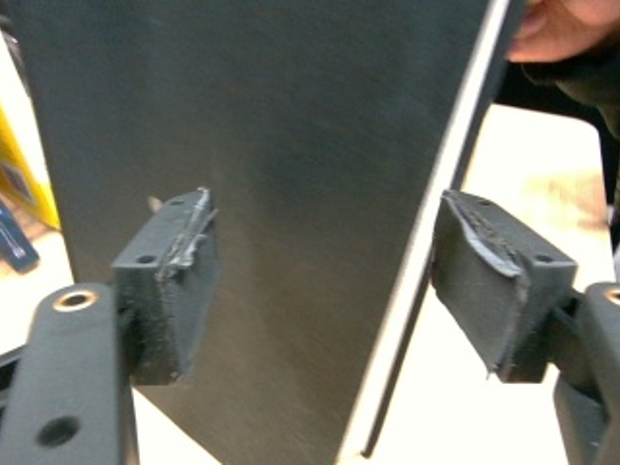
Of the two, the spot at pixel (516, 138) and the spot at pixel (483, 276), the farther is the spot at pixel (516, 138).
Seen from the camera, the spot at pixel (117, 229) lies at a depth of 16.8 cm.
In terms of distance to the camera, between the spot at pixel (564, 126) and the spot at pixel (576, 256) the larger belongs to the spot at pixel (564, 126).
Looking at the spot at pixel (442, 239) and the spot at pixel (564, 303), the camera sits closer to the spot at pixel (564, 303).
